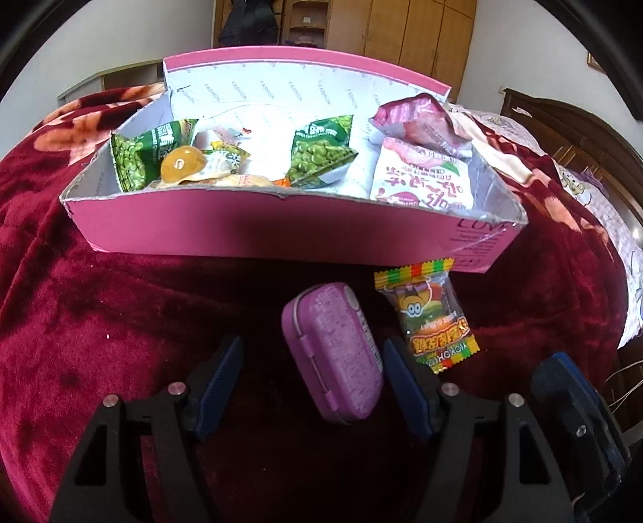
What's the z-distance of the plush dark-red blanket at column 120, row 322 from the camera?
10.5 centimeters

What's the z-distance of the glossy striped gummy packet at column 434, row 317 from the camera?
11.1 centimeters

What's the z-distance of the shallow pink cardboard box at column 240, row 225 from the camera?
10.2 centimeters

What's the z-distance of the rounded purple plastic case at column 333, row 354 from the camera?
8.5 centimeters

